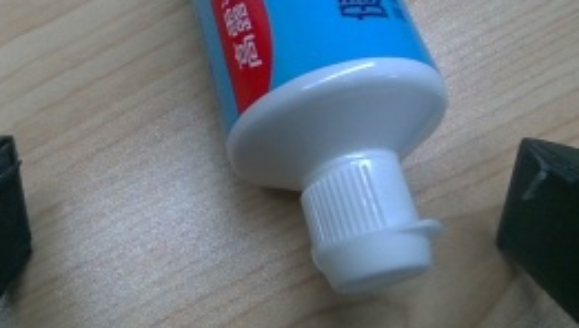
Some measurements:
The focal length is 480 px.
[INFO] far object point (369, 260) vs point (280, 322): point (280, 322)
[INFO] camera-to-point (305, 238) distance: 9.8 cm
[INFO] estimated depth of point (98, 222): 9.3 cm
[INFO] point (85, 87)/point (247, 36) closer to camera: point (247, 36)
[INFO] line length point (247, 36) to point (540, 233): 5.6 cm
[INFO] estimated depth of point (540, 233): 8.1 cm
